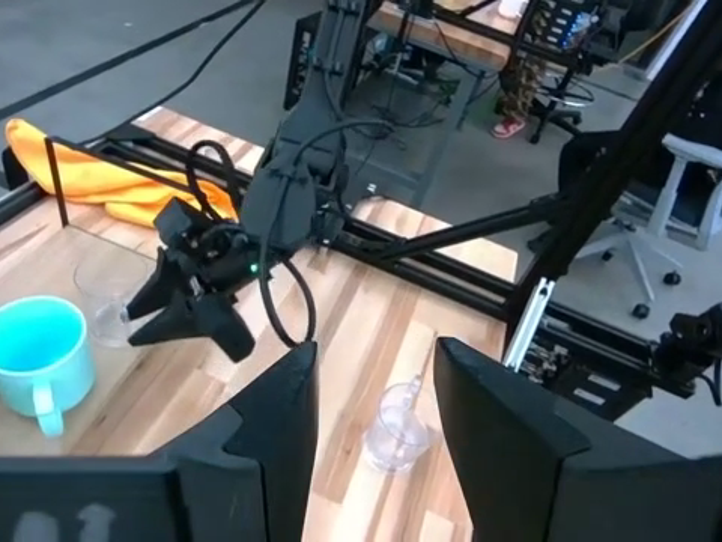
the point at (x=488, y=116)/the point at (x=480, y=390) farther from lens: point at (x=488, y=116)
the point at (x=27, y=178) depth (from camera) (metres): 0.7
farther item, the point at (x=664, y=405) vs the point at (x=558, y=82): point at (x=558, y=82)
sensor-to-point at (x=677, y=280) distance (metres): 2.3
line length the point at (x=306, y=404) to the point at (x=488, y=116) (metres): 3.2
